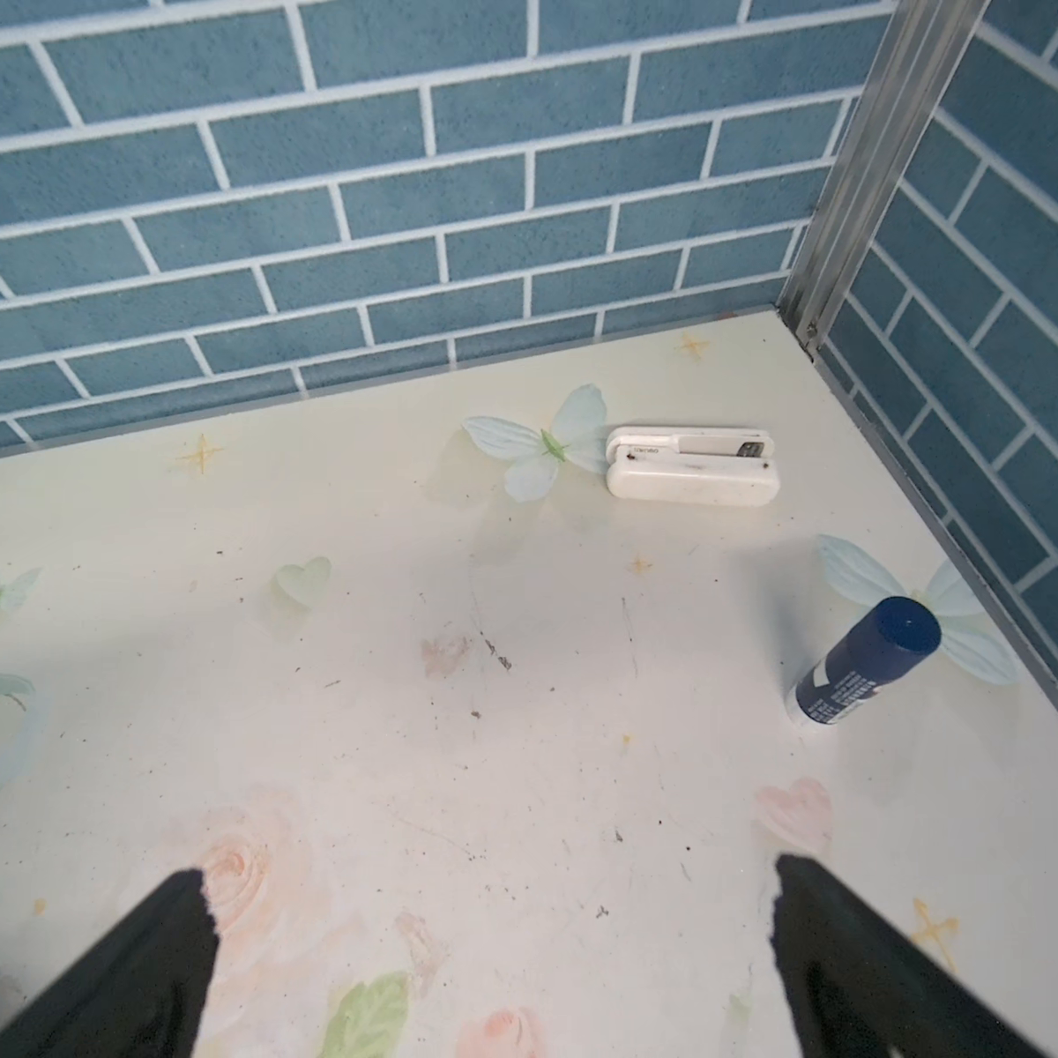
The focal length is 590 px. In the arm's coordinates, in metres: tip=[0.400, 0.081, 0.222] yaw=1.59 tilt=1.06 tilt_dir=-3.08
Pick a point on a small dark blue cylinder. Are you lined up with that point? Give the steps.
Small dark blue cylinder: pixel (882, 648)
Where the gripper would land if lowered straight down: (511, 951)
Offset right in the image ≈ 0.158 m
Offset up in the image ≈ 0.098 m
Image right, in the arm's axes = (cos(yaw), sin(yaw)) = (cos(1.59), sin(1.59)) = (-0.019, 1.000)
Image up, in the arm's axes = (-sin(yaw), cos(yaw)) = (-1.000, -0.019)
Move = offset right × image right + offset up × image up = 0.158 × (-0.019, 1.000) + 0.098 × (-1.000, -0.019) = (-0.101, 0.156) m
Target = tip + move = (0.400, 0.081) + (-0.101, 0.156) = (0.299, 0.237) m
Distance to move = √((-0.101)² + 0.156²) = 0.186 m
Lined up (within 0.02 m)? 0.186 ≥ 0.02, so no
